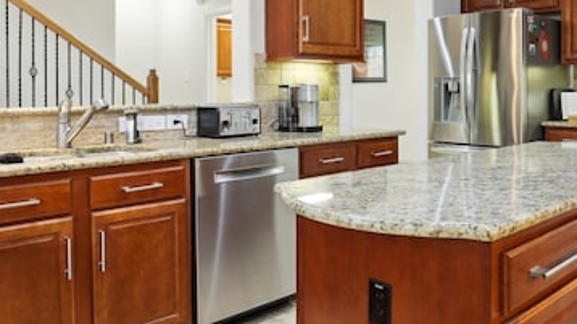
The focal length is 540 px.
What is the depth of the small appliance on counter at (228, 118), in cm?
304.5
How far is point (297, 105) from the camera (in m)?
3.408
